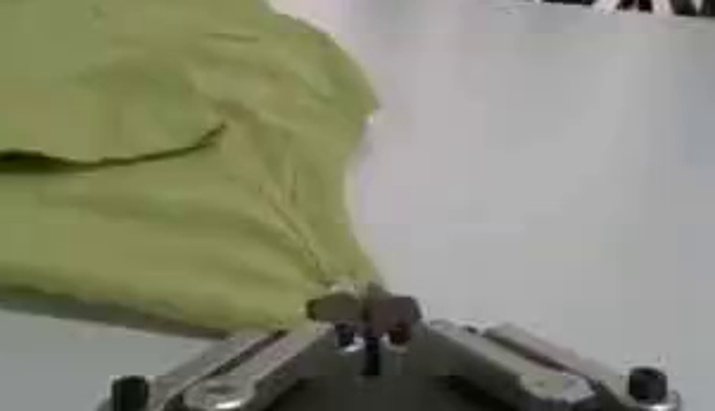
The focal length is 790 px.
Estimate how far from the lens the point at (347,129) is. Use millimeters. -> roughly 342mm
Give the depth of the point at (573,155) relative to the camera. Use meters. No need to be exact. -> roughly 0.35m
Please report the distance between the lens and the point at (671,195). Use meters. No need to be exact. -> roughly 0.33m
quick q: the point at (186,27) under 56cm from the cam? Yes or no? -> yes
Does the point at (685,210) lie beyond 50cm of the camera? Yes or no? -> no
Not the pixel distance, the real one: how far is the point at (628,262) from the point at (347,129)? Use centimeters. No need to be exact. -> roughly 13cm
